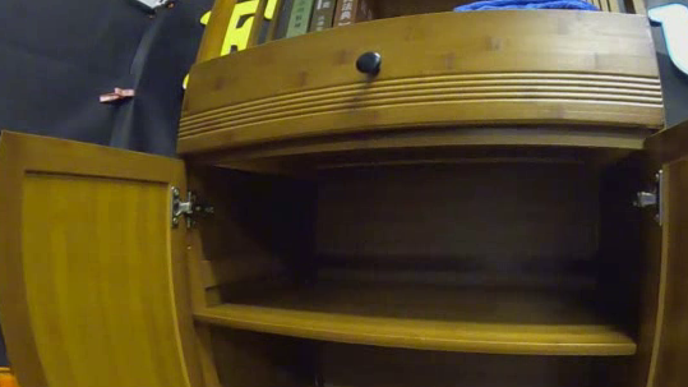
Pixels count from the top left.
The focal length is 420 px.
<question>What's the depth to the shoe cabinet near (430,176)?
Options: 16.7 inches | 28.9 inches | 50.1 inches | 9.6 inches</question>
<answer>28.9 inches</answer>
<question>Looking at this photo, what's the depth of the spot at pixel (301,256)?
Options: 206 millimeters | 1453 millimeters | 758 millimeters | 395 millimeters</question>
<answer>758 millimeters</answer>
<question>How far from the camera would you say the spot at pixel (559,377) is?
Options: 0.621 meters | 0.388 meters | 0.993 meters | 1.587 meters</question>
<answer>0.621 meters</answer>
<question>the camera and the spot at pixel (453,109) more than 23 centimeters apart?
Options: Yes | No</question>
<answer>Yes</answer>
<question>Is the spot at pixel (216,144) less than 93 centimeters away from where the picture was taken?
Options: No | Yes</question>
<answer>Yes</answer>
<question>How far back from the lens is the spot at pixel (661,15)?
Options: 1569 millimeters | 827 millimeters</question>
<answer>827 millimeters</answer>
